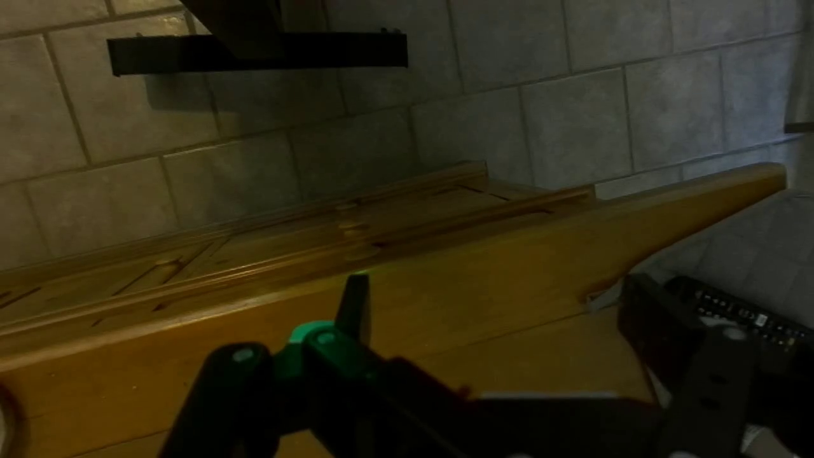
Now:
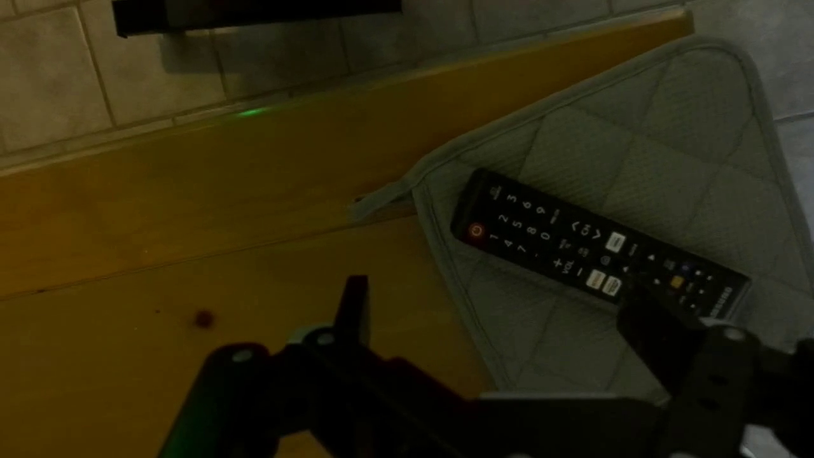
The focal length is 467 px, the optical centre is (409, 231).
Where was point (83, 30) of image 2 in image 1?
[52, 61]
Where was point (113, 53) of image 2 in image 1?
[90, 88]
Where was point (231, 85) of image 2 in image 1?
[224, 124]
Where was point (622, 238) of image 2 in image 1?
[765, 317]
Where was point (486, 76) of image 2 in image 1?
[676, 211]
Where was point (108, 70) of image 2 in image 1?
[83, 105]
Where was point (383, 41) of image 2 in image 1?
[379, 87]
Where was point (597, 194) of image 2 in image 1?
[738, 286]
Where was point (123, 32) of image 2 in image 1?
[118, 72]
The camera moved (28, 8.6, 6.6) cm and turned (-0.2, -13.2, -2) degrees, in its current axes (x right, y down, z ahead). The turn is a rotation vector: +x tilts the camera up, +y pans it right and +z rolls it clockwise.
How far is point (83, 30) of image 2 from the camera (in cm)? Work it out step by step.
Match in image 1: (52, 61)
Lens distortion: small
Without the rotation = (52, 61) rotated by (0.2, 13.2, 2) degrees = (204, 72)
Disparity in x = 204 - 83 = 121 px
Pixels from centre = 204 - 409 = -205 px
Depth = (focal length · move right - pixels from centre · move ahead) / disparity = (467 · 28 - (-205) · 6.6) / 121 = (13076 - (-1353)) / 121 = 14429 / 121 = 119.2 cm
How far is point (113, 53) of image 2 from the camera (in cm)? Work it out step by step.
Match in image 1: (90, 88)
Lens distortion: small
Without the rotation = (90, 88) rotated by (0.2, 13.2, 2) degrees = (233, 95)
Disparity in x = 233 - 113 = 120 px
Pixels from centre = 233 - 409 = -176 px
Depth = (focal length · move right - pixels from centre · move ahead) / disparity = (467 · 28 - (-176) · 6.6) / 120 = (13076 - (-1161.6)) / 120 = 14237.6 / 120 = 118.6 cm
